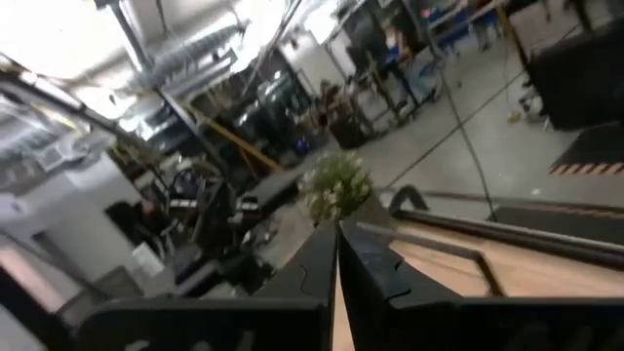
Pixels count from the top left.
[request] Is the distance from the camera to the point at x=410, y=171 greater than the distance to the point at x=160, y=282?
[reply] yes
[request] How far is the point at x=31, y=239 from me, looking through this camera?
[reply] 11.4 feet
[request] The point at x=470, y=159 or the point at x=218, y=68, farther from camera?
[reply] the point at x=218, y=68
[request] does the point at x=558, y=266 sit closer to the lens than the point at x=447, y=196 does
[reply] yes
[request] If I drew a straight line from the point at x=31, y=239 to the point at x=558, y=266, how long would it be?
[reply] 15.2 feet
